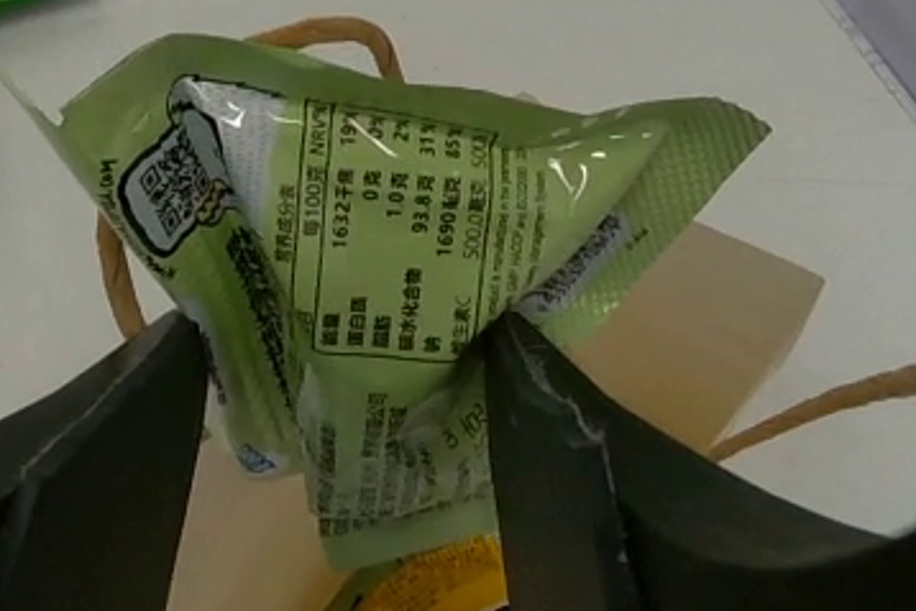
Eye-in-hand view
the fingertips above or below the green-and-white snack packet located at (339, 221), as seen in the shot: below
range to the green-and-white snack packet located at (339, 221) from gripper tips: 28mm
